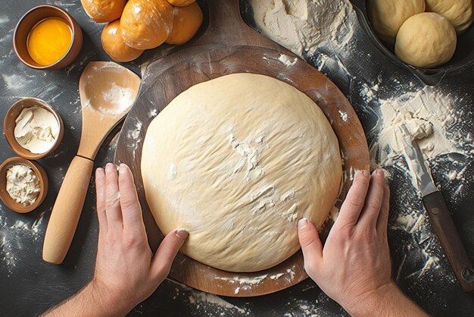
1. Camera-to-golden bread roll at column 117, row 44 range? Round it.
Approx. 104 centimeters
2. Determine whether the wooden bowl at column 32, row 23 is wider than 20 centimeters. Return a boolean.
False
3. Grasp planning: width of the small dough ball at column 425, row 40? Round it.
Approx. 9 centimeters
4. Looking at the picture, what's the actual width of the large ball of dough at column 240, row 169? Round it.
Approx. 28 centimeters
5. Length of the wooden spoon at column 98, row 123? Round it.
Approx. 32 centimeters
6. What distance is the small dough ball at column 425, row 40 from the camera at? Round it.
Approx. 102 centimeters
